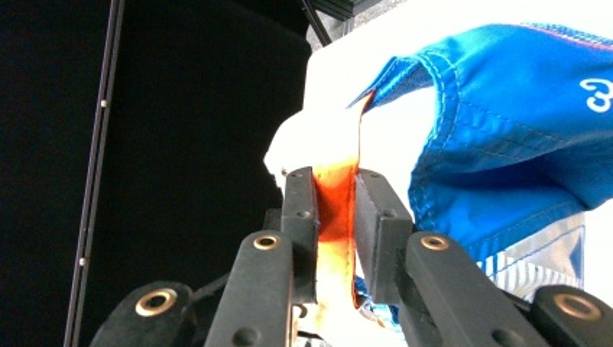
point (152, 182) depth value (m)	1.121
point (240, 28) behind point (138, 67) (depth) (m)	0.205
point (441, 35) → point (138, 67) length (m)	1.035
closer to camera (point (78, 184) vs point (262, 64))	point (78, 184)
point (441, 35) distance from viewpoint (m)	0.440
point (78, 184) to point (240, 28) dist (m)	0.844
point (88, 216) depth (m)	1.021
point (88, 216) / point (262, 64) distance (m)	0.874
